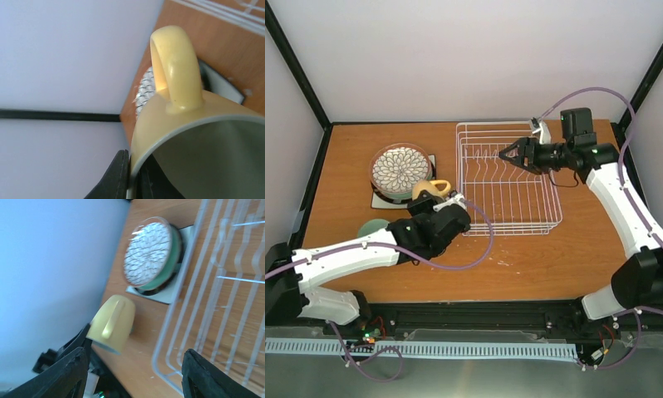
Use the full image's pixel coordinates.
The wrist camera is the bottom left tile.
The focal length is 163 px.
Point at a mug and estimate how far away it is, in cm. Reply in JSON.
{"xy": [113, 323], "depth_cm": 28.8}
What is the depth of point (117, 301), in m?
0.32
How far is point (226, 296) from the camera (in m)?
0.34
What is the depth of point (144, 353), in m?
0.49
